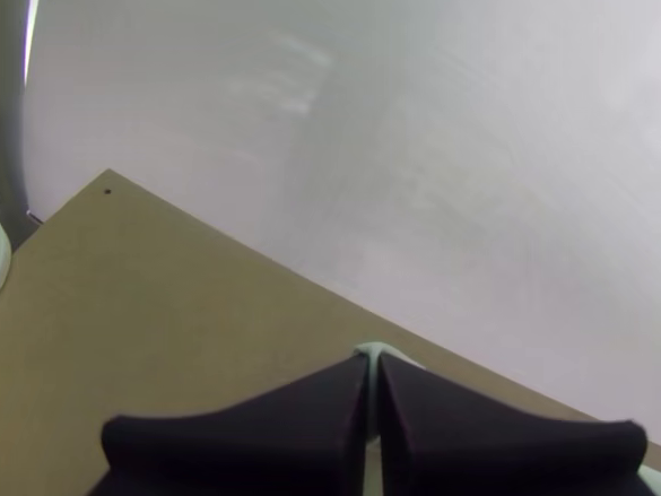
Input: Looking at this photo, what's the depth of the spot at pixel x=234, y=365 in centimetres? Answer in JSON.
Output: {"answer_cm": 27.2}
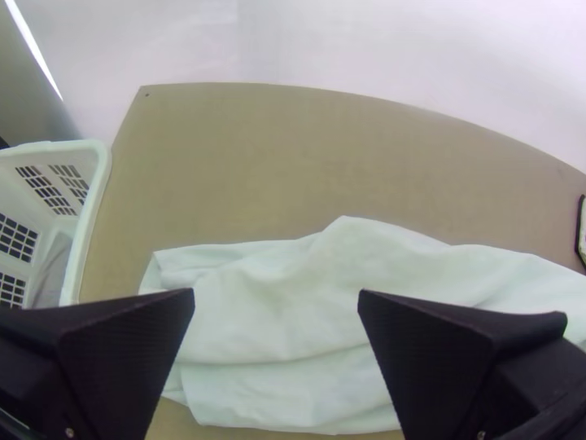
Input: Looking at this photo, what's the depth of the spot at pixel x=386, y=398 in centimetres? Answer in JSON.
Output: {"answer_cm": 22.5}
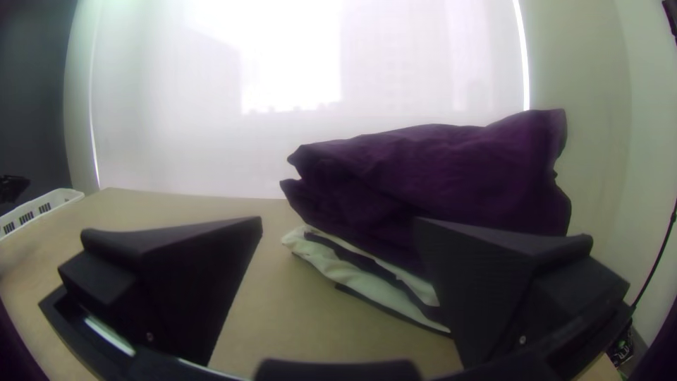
Input: Looking at this photo, what's the depth of the spot at pixel x=487, y=60 in centimetres? Answer in JSON.
Output: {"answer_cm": 58.9}
